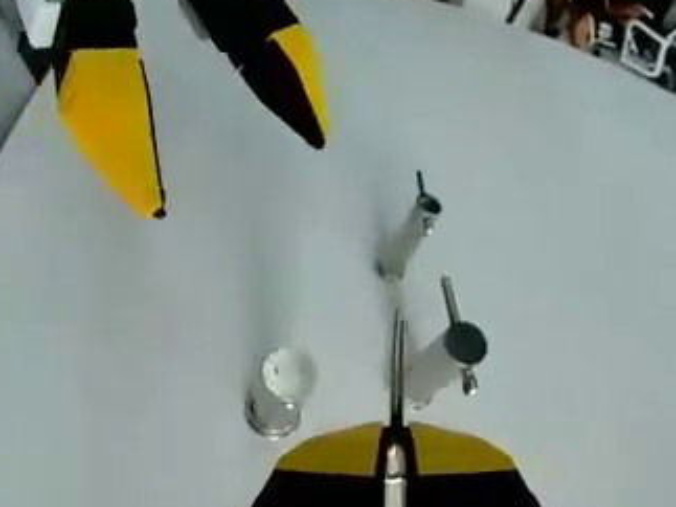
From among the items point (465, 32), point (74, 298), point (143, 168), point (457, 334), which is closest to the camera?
point (143, 168)

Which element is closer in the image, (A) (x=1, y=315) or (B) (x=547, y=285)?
(A) (x=1, y=315)

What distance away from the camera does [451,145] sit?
33.7 cm

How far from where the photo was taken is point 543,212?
321 mm

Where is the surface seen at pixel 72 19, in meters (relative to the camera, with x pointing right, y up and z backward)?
(-0.073, 0.061, -0.092)

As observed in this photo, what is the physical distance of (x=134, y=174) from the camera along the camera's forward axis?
10.1 cm

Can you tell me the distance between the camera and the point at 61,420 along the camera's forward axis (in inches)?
6.67

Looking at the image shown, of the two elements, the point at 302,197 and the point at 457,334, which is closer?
the point at 457,334

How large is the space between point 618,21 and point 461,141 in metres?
2.110

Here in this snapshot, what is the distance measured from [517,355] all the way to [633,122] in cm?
42.4

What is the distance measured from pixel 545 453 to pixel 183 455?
0.622ft

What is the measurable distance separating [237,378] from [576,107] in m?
0.459

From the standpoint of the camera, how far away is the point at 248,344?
0.215 meters

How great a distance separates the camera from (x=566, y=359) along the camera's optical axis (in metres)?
0.251

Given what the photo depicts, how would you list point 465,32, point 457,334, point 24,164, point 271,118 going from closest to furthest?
point 457,334 < point 24,164 < point 271,118 < point 465,32

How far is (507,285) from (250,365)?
0.551 feet

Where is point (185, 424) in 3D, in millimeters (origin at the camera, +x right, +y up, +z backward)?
(-71, -79, -186)

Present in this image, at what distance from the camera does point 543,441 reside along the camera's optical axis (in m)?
0.218

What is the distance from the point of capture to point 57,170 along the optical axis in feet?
0.788

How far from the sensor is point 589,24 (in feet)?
5.411

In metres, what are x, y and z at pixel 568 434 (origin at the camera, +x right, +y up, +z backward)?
(0.133, -0.109, -0.222)

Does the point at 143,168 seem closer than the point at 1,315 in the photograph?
Yes

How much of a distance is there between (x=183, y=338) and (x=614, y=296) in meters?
0.298
